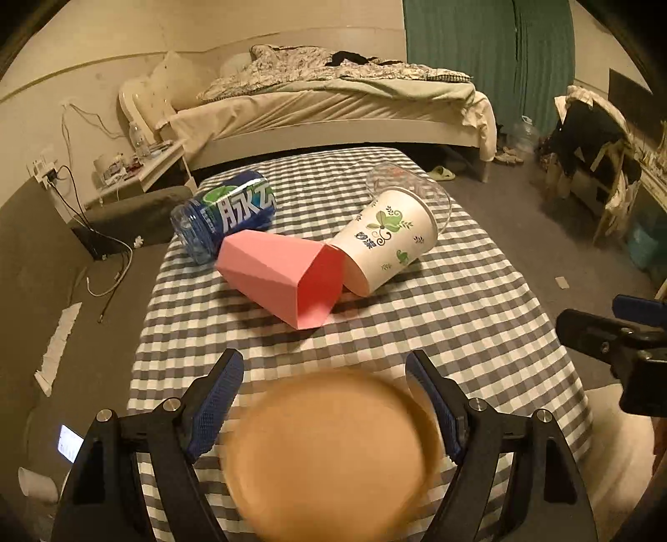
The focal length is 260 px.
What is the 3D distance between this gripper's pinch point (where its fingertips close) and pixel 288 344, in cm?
6.9

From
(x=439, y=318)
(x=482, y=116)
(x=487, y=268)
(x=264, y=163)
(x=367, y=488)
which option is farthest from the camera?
(x=482, y=116)

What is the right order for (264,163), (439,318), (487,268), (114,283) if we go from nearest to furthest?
(439,318), (487,268), (264,163), (114,283)

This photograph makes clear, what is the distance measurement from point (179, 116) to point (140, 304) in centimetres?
115.2

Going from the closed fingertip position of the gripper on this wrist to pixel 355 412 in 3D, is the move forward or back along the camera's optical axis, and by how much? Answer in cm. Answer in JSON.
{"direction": "back", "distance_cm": 4.7}

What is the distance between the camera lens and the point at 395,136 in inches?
45.98

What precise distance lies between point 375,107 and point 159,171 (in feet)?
3.521

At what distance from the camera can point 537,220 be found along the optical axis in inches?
42.87

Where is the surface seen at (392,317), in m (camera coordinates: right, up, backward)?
(0.056, -0.026, -0.200)

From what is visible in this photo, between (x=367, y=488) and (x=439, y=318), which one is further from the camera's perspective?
(x=439, y=318)

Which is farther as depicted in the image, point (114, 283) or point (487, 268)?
point (114, 283)

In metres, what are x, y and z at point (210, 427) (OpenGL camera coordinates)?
(-0.037, -0.046, -0.069)

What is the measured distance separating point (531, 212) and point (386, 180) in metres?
1.564

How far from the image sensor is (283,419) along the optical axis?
0.082 m

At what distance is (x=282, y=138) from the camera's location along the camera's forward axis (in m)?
1.159

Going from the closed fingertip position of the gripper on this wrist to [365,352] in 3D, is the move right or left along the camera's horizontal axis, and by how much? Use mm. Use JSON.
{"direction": "right", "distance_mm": 31}

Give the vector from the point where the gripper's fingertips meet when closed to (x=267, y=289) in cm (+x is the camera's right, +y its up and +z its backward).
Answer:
(-3.8, 3.2, -4.4)

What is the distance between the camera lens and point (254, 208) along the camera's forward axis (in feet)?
0.853

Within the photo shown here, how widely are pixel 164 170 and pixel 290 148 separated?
0.654 meters

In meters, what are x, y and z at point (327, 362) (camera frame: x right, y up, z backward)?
(0.003, -0.055, -0.181)

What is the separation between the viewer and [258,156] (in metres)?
1.303

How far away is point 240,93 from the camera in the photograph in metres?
1.029

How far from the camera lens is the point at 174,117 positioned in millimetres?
1027

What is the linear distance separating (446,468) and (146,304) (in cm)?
64.9

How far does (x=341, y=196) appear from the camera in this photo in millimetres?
331

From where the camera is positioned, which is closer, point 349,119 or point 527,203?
point 349,119

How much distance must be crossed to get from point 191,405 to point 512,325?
0.775ft
